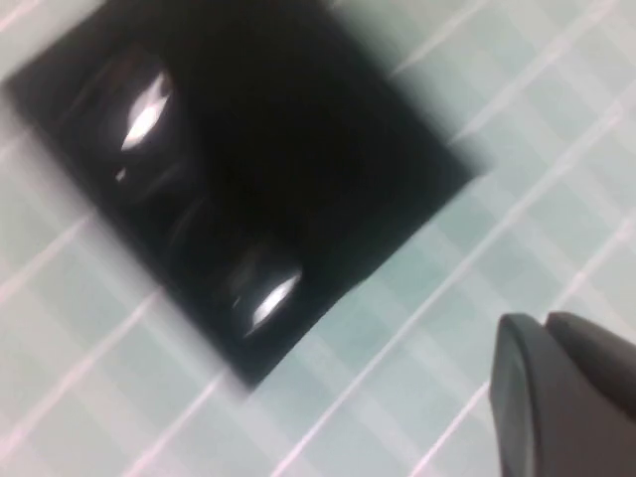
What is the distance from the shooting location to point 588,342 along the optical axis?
97mm

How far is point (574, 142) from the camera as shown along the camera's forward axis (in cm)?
32.5

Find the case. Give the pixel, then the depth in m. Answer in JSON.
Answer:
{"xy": [318, 129], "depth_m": 0.264}

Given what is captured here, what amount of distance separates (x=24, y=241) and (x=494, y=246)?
230 mm

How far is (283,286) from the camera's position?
0.850 ft

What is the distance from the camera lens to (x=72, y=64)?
260 mm

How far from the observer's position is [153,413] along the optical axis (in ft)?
0.915

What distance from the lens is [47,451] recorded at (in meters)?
0.271

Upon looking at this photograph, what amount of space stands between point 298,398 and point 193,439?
0.052 m

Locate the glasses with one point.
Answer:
(198,200)

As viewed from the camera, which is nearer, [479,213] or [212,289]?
[212,289]

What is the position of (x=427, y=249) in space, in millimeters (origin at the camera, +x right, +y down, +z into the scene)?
(57, -1, 307)

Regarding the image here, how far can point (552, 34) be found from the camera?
0.333 metres

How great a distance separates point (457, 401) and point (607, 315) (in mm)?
92

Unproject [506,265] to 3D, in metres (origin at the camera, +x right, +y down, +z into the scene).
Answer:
(0.098, 0.007, 0.311)

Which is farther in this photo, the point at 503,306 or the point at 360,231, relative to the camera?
the point at 503,306

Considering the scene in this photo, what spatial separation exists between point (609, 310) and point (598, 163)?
78 mm

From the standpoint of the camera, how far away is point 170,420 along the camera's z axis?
0.916 feet
